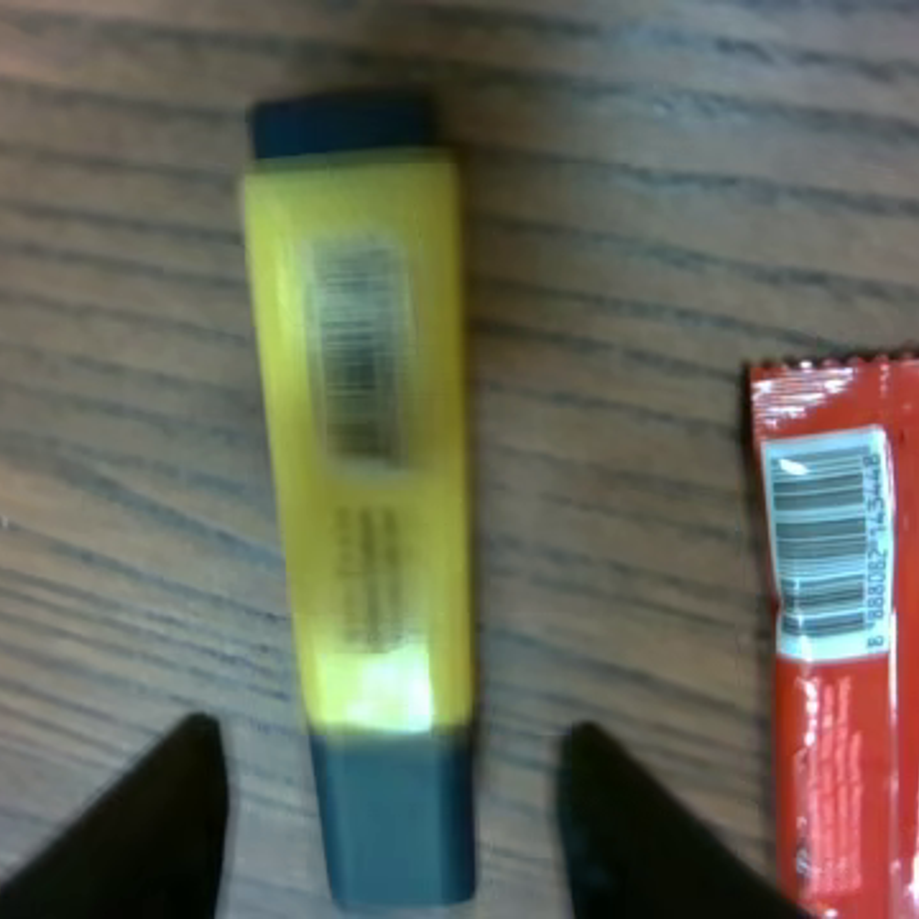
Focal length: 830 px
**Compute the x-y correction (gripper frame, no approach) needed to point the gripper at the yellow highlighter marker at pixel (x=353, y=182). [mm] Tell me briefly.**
Move the gripper 5 mm left and 61 mm up.

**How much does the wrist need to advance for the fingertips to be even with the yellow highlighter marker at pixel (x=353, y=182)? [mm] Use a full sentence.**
In the gripper's forward direction, the gap from the tips to the yellow highlighter marker at pixel (x=353, y=182) measures 18 mm.

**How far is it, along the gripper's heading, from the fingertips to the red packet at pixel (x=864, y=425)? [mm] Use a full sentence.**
Moving straight along its axis, the tool tip reaches the level of the red packet at pixel (x=864, y=425) after 29 mm.

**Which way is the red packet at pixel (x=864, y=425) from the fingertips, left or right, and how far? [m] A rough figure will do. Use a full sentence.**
Lining my fingers up with the red packet at pixel (x=864, y=425) takes a sideways move of 0.06 m right.

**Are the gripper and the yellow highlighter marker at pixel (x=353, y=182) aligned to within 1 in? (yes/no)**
no

